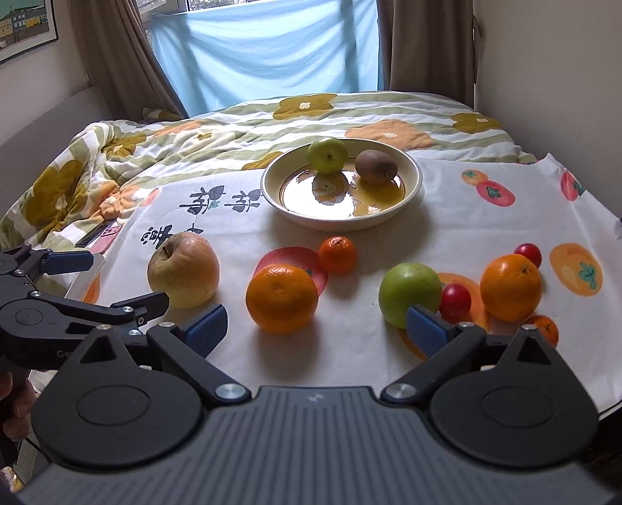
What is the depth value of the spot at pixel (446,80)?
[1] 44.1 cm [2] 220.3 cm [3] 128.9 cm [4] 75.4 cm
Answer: [3] 128.9 cm
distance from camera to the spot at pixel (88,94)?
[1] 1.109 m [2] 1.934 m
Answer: [1] 1.109 m
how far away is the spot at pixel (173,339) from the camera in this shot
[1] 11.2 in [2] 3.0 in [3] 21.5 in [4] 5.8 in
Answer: [2] 3.0 in
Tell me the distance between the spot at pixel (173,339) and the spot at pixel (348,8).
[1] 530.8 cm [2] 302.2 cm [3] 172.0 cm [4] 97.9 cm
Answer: [3] 172.0 cm
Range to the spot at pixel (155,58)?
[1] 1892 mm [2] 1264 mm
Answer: [2] 1264 mm
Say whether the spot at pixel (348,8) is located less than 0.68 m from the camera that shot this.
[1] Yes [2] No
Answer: [2] No
